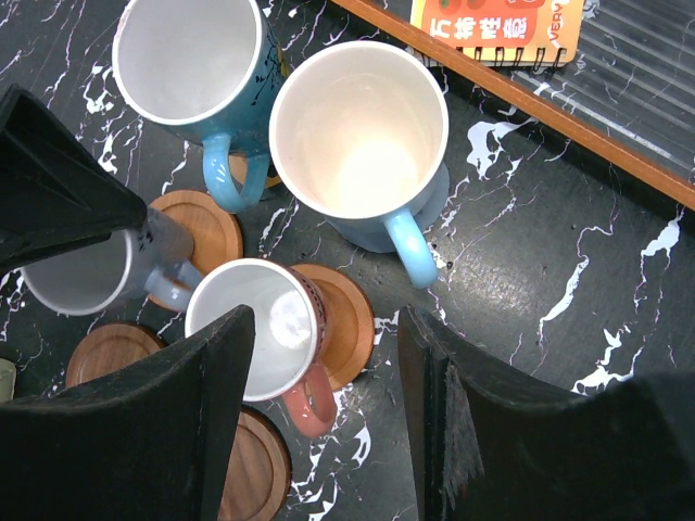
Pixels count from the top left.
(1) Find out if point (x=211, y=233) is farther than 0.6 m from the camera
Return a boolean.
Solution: False
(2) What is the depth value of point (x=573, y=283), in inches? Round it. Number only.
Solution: 11
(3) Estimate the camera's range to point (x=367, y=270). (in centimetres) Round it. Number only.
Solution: 29
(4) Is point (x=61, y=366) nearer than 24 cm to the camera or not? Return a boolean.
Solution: False
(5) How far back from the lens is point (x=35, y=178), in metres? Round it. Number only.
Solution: 0.18
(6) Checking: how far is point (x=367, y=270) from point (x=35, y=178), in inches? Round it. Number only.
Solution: 7
